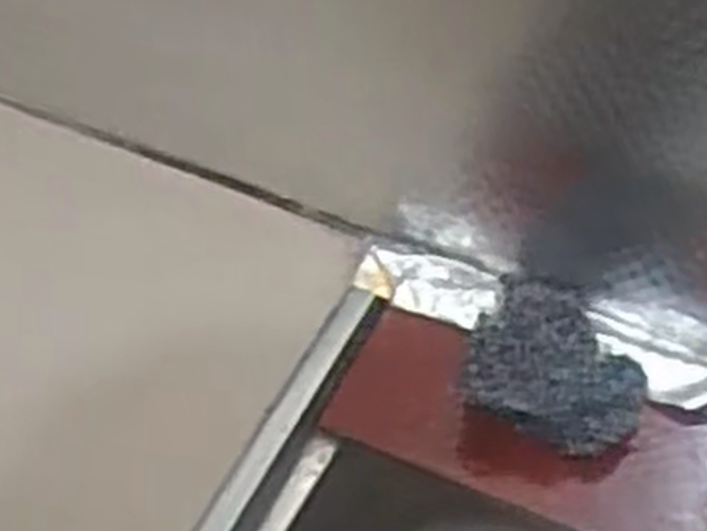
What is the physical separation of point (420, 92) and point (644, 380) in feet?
0.60

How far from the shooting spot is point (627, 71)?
540 millimetres

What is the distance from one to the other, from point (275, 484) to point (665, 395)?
203mm

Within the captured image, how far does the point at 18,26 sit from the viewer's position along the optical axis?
0.72 meters

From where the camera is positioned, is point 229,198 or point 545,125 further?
point 229,198

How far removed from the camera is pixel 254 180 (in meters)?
0.72

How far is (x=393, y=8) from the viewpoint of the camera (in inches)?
21.54

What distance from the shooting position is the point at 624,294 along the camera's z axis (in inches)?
24.76

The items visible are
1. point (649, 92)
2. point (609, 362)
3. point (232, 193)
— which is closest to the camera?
point (649, 92)

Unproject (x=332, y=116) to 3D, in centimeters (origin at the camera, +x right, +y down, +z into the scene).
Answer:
(-1.1, -7.7, 62.6)

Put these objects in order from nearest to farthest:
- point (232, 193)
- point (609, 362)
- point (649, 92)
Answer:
1. point (649, 92)
2. point (609, 362)
3. point (232, 193)

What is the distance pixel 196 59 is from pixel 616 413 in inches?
11.19

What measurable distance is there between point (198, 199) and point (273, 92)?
0.453 ft

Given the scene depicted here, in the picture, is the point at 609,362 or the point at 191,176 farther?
the point at 191,176

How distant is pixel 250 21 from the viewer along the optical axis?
23.39 inches

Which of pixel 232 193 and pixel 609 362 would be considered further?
pixel 232 193

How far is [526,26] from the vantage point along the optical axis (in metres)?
0.54

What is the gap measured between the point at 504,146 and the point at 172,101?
0.21m

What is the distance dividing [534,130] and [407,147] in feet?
0.24

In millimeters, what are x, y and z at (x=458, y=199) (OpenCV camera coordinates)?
(55, -34, 637)

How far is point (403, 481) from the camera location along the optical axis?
0.76 meters

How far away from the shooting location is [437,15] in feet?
1.79

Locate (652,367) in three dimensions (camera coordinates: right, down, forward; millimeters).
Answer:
(156, 53, 626)
